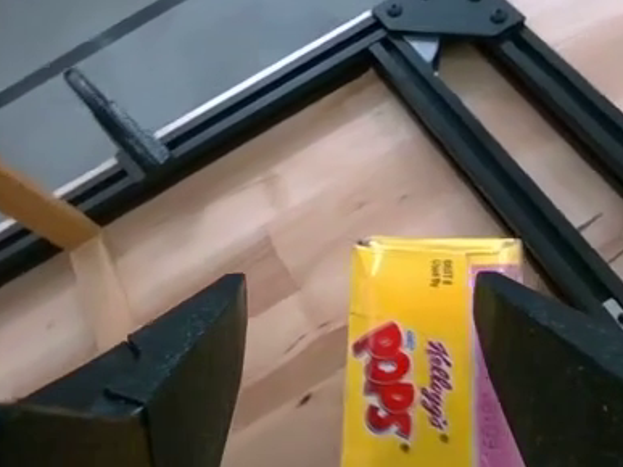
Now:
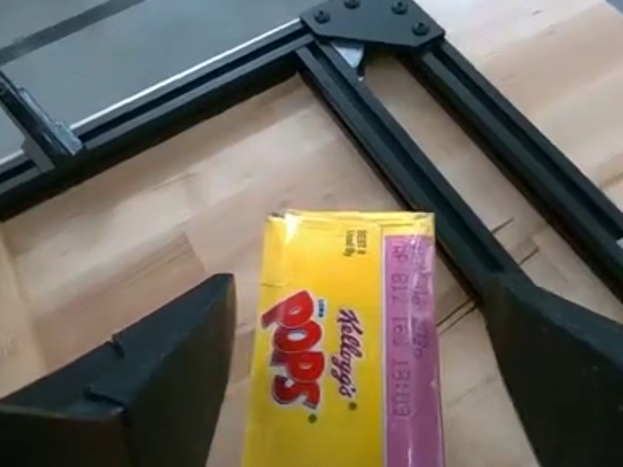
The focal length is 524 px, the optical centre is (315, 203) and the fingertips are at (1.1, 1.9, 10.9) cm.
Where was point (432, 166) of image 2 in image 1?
[513, 162]
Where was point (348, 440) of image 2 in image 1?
out of view
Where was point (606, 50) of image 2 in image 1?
out of view
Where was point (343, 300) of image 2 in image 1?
[431, 332]
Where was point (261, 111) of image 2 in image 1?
[336, 110]
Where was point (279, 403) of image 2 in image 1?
[372, 432]
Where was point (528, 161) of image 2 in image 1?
[617, 153]
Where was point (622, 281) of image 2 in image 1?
out of view
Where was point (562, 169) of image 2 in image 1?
out of view
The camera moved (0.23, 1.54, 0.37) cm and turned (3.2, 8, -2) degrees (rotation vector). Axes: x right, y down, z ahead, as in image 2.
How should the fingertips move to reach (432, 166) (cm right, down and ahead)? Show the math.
Same point in image 1: (513, 162)
Lens distortion: small
Without the rotation = (513, 162) rotated by (-3.2, -8, 2) degrees = (433, 198)
Shift in y = 198 - 166 = 32 px
Pixels from centre = 198 - 203 = -5 px
Depth = (focal length * move down - pixels from centre * move ahead) / shift = (524 * 1.54 - (-5) * 0.37) / 32 = (806.96 - (-1.85)) / 32 = 808.81 / 32 = 25.3 cm
Right of the camera = (x - centre x) * depth / focal length = (432 - 315) * 25.3 / 524 = 5.6 cm
Down from the camera = (y - centre y) * depth / focal length = (166 - 203) * 25.3 / 524 = -1.8 cm
Offset = (right, down, depth) - fingertips = (5.6, -1.8, 25.3) - (1.1, 1.9, 10.9) = (4.5, -3.7, 14.4) cm
Would the fingertips close on that exact spot? no
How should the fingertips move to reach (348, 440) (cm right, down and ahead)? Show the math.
Same point in image 1: out of view, so can't triangulate
Depth: about 10.4 cm
Right of the camera = (x - centre x) * depth / focal length = (348 - 315) * 10.4 / 524 = 0.7 cm
Down from the camera = (y - centre y) * depth / focal length = (440 - 203) * 10.4 / 524 = 4.7 cm
Offset = (right, down, depth) - fingertips = (0.7, 4.7, 10.4) - (1.1, 1.9, 10.9) = (-0.4, 2.8, -0.5) cm
Would the fingertips close on that exact spot? no
